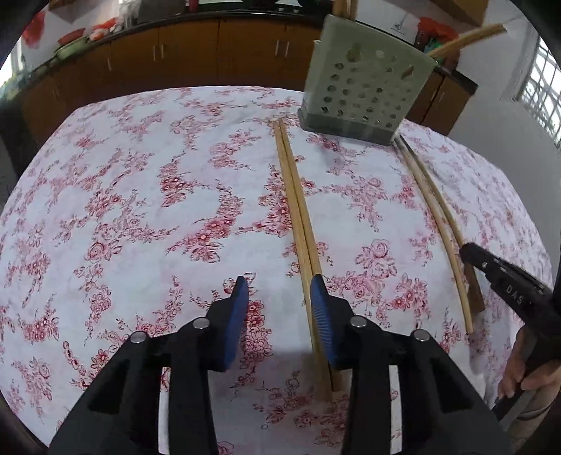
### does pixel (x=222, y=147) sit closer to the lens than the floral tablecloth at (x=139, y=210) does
no

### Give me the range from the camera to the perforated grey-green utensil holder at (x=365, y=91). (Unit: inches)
7.4 in

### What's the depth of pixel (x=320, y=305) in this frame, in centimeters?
9.8 cm

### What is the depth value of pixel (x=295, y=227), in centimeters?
15.3 cm

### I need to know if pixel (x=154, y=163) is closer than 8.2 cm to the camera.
no

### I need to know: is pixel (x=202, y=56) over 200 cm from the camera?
no

